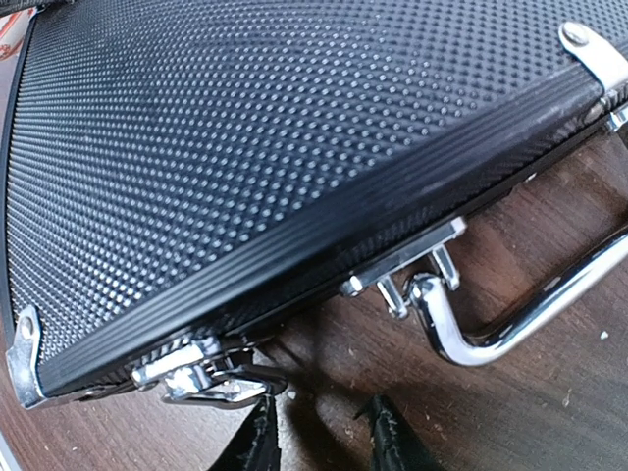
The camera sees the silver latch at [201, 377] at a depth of 2.4 inches.
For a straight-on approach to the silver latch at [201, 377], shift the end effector 1.0 inches left and 1.4 inches up.
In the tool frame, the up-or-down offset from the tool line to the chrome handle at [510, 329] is 1.1 inches up.
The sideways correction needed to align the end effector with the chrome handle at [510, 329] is 2.1 inches right.
